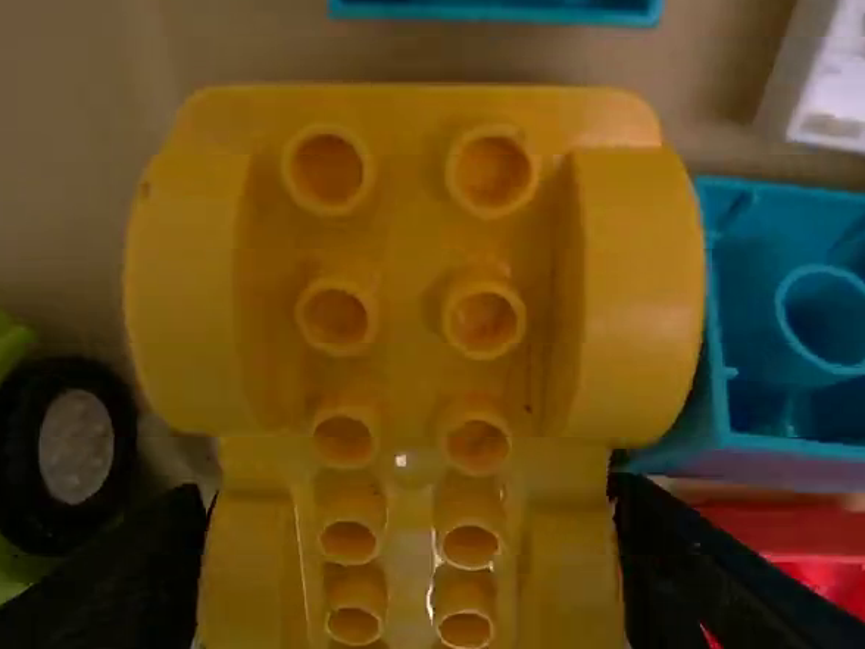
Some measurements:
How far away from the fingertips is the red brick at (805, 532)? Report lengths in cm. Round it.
6 cm.
